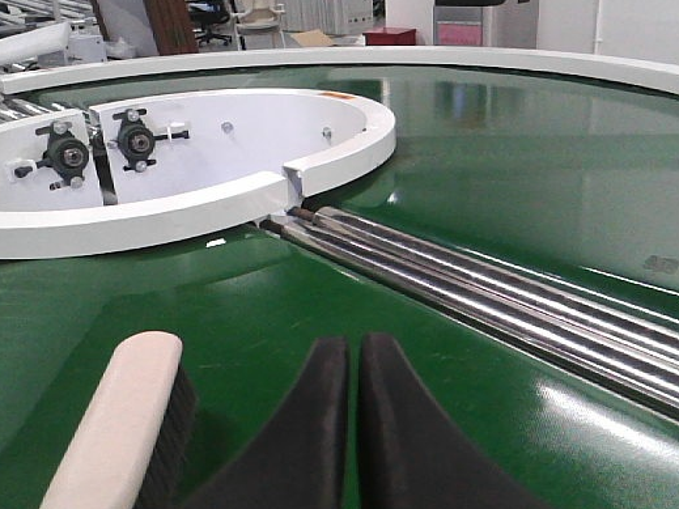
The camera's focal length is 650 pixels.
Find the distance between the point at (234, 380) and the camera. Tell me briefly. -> Estimated at 418mm.
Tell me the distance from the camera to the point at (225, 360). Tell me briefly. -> 438mm or so.
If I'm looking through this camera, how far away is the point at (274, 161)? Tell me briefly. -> About 1130mm from the camera.
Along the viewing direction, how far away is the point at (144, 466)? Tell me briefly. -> 278mm from the camera.
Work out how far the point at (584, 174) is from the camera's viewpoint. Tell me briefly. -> The depth is 734mm.
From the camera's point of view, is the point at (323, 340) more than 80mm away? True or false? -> True.
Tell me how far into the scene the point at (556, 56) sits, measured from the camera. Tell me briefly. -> Depth: 1292mm.
